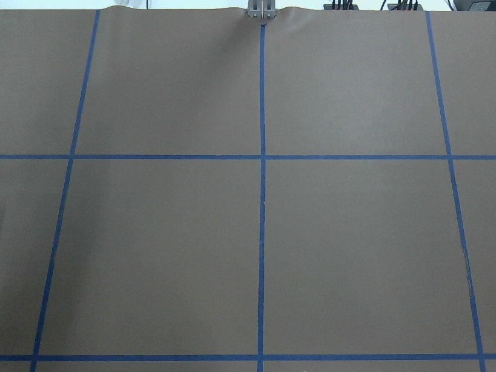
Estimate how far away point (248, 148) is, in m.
0.90
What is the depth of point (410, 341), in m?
0.77
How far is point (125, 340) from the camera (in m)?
0.77
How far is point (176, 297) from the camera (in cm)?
79.2
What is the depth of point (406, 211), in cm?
86.1
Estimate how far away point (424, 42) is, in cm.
101.8
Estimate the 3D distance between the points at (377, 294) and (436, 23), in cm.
68.6
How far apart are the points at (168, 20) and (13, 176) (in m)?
0.51
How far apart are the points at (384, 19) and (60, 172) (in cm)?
82.8
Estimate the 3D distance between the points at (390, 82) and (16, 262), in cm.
87.4
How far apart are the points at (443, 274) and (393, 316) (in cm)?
13.1
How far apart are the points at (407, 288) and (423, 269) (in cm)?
5.1
